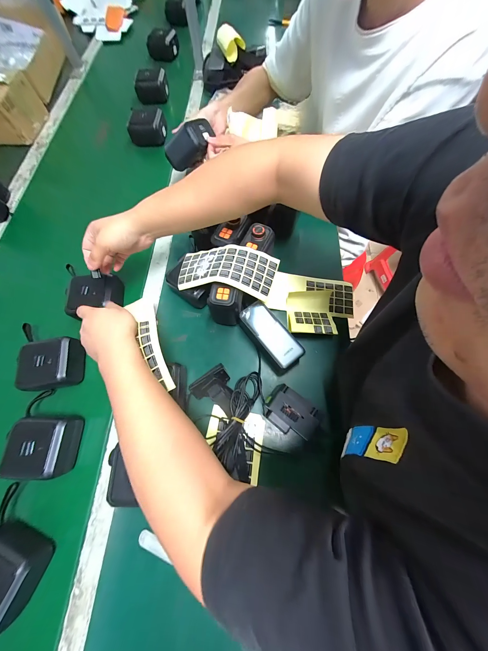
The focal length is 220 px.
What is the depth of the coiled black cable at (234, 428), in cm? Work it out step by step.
Edges: (253, 371), (240, 482)
Actual size ~ 18.6 cm
Apparent size = sqrt((253 - 240)**2 + (482 - 371)**2) = 112 px
Distance = focal length * actual size / apparent size = 220 * 18.6 / 112 = 36.5 cm
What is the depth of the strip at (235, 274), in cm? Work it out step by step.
Edges: (181, 264), (275, 277)
Actual size ~ 17.3 cm
Apparent size = sqrt((275 - 181)**2 + (277 - 264)**2) = 95 px
Distance = focal length * actual size / apparent size = 220 * 17.3 / 95 = 40.1 cm
